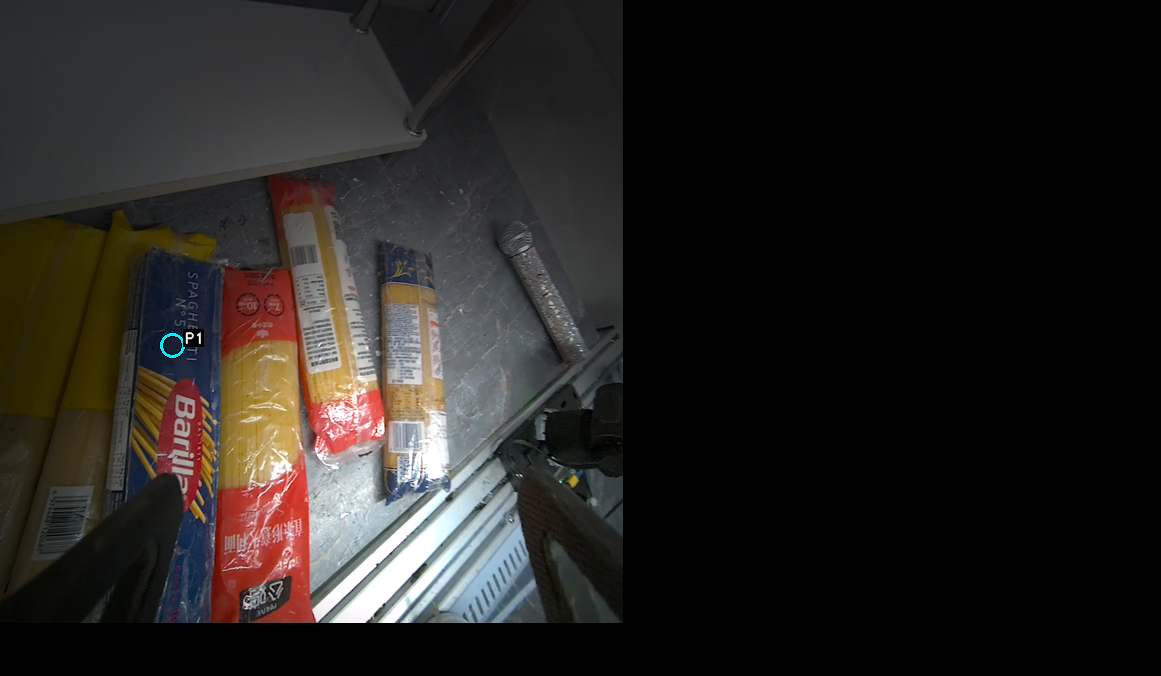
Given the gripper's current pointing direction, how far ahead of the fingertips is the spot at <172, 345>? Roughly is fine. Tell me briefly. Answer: 6 inches ahead.
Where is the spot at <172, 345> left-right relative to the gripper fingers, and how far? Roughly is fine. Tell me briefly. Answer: 5 inches to the left.
